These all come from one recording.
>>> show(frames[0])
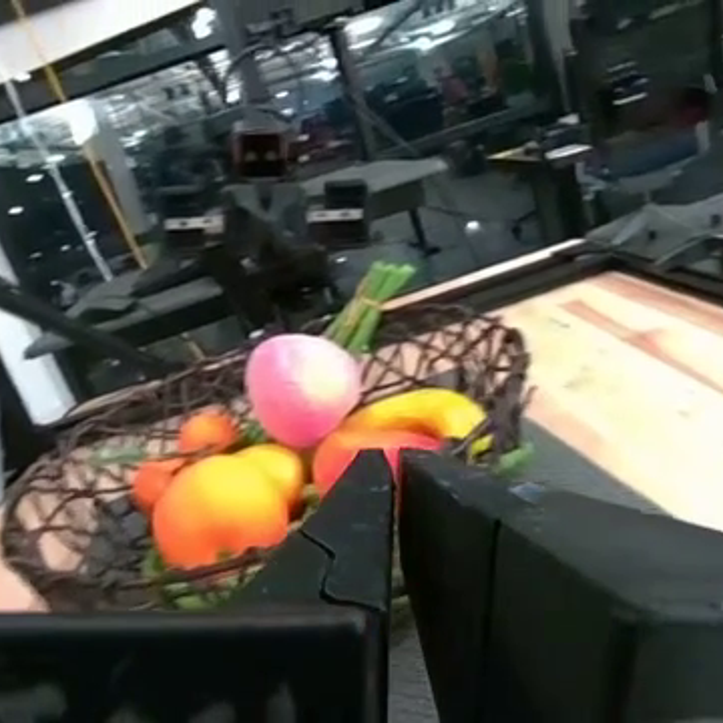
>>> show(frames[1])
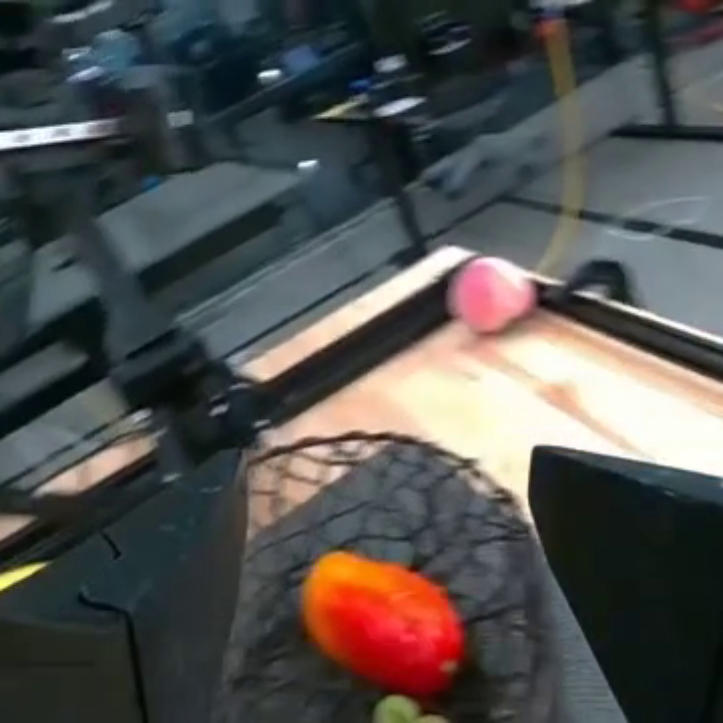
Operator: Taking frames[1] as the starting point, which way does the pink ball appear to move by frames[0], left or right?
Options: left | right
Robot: left
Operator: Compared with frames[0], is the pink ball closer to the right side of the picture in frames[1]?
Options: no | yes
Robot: yes
